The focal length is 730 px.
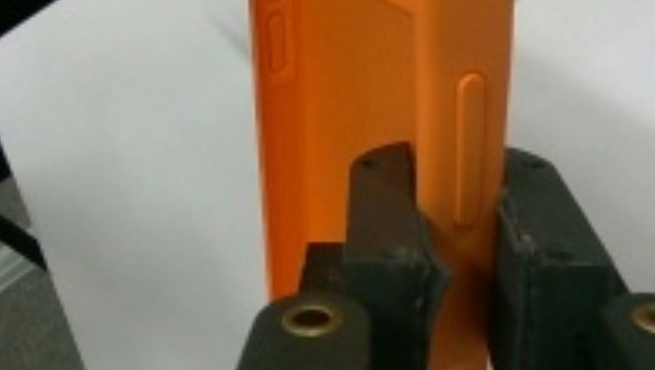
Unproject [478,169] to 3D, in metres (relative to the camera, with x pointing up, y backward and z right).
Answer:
(0.002, -0.082, 0.017)

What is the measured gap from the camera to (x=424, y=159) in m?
0.08

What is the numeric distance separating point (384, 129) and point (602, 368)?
0.169ft

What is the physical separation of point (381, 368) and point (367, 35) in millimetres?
50

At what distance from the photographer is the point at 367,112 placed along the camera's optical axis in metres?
0.12

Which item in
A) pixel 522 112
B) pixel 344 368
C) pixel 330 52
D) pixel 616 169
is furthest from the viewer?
pixel 522 112

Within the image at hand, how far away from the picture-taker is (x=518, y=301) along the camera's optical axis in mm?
76

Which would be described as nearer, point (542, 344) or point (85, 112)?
point (542, 344)

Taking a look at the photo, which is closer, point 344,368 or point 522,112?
point 344,368

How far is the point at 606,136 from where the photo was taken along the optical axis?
0.24 metres

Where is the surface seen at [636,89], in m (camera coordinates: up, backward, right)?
(0.033, -0.246, 0.108)

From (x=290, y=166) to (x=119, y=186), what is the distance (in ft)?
0.56

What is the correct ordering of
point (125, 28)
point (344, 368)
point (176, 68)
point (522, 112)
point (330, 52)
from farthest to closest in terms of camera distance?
1. point (125, 28)
2. point (176, 68)
3. point (522, 112)
4. point (330, 52)
5. point (344, 368)

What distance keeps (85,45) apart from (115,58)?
0.03 m

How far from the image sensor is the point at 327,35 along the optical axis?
129 mm

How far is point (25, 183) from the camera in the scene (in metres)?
0.35

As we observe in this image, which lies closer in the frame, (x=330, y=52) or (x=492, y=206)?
(x=492, y=206)

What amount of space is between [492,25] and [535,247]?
0.02 m

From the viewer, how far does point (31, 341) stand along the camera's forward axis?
4.117ft

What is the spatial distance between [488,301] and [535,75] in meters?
0.20

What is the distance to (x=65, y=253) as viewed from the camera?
31.1cm

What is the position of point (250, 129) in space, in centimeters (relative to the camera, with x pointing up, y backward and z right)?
(2.4, -31.2, -3.2)

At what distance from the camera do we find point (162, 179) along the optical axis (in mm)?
315
